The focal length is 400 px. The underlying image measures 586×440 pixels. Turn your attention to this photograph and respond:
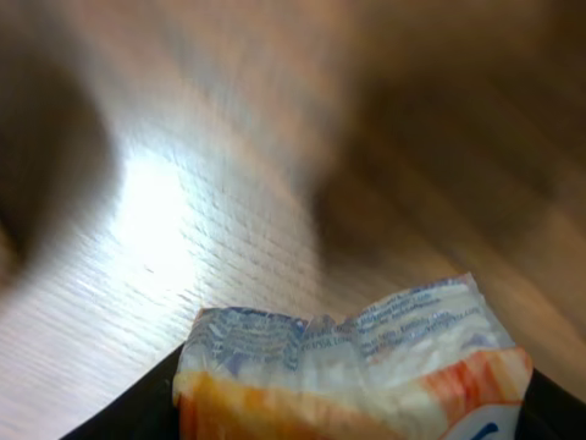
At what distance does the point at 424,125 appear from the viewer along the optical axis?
12.1cm

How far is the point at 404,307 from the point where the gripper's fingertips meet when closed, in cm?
2.8

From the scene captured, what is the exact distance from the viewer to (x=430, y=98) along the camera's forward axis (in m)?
0.118

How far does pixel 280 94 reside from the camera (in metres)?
0.121

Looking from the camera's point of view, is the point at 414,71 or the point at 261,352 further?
the point at 414,71

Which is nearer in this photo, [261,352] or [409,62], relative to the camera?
[261,352]

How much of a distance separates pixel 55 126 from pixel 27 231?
41 millimetres

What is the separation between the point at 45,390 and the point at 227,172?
0.420 feet

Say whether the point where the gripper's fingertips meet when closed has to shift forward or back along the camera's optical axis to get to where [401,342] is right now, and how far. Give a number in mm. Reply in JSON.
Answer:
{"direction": "back", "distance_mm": 24}

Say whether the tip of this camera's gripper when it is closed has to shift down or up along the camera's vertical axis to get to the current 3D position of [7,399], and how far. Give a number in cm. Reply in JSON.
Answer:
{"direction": "down", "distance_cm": 4.2}

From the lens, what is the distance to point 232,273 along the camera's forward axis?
147mm

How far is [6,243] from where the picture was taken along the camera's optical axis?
0.143 meters

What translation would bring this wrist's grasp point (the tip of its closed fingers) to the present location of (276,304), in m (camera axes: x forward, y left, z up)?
(0.057, 0.014, 0.002)

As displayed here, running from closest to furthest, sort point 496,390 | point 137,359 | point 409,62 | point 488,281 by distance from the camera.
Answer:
point 496,390 < point 409,62 < point 488,281 < point 137,359

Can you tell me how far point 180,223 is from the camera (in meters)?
0.140

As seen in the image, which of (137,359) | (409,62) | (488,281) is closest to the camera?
(409,62)

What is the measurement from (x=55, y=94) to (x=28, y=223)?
47mm

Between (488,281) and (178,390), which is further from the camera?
(488,281)

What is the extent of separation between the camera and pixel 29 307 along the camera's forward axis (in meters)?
0.158

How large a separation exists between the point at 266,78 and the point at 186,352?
0.267 feet

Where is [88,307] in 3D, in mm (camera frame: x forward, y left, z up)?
(157, 77, -33)

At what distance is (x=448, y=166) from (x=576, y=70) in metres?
0.046

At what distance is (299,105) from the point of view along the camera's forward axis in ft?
0.400

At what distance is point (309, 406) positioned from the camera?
0.064m

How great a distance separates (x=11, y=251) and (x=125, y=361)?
5.9 cm

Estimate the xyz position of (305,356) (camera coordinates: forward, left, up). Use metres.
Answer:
(0.071, -0.002, -0.024)

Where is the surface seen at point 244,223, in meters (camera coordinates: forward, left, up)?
(0.139, 0.016, -0.001)
